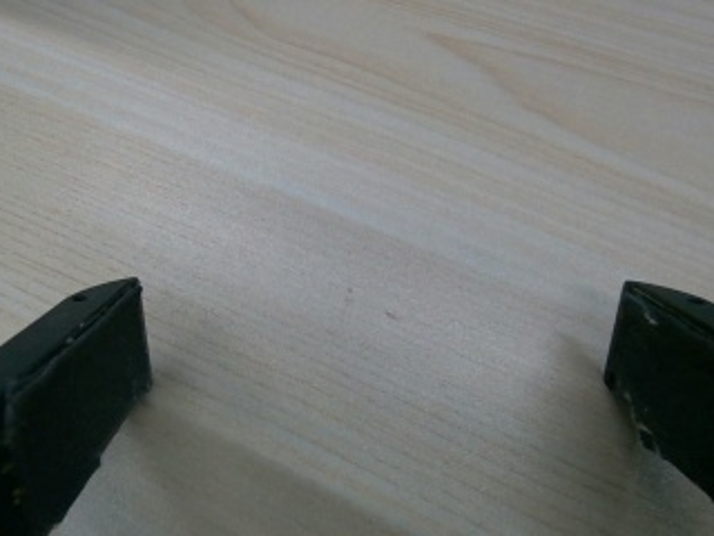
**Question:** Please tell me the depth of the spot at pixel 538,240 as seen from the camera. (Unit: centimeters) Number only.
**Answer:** 11.9

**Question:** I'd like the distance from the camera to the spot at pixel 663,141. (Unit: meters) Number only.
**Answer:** 0.136

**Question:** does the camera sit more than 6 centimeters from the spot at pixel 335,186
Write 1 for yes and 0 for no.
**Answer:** 1

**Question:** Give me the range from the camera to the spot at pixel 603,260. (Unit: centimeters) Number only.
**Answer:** 11.8

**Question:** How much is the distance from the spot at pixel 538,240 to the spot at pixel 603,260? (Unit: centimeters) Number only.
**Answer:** 1.6

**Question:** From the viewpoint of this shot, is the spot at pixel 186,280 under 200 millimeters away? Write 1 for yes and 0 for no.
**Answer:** 1

